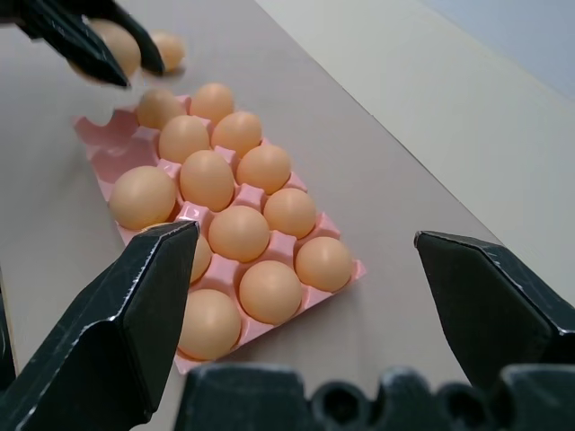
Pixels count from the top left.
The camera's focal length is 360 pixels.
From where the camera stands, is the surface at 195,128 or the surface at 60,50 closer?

The surface at 60,50 is nearer.

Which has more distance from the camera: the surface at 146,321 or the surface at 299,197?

The surface at 299,197 is the farther one.

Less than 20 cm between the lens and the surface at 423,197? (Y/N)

N

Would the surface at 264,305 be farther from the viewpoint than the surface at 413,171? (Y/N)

N

